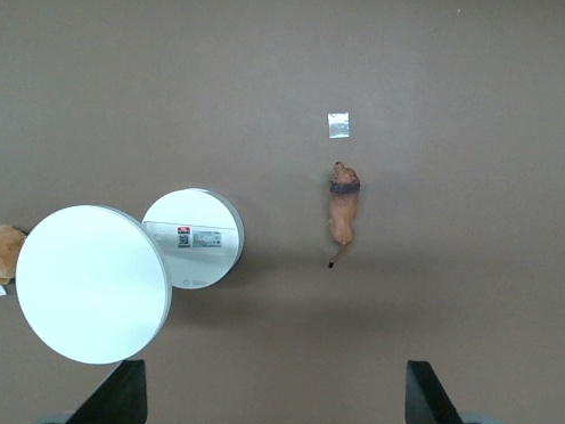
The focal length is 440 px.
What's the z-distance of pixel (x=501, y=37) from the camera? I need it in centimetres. ~50.3 cm.
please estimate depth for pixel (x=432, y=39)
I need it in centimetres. ~51.1 cm.
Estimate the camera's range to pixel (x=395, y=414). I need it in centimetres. ~55.7 cm.
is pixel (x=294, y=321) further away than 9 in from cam Yep.
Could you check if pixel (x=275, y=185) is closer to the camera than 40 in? Yep.
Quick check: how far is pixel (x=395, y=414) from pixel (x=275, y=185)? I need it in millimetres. ~328 mm.
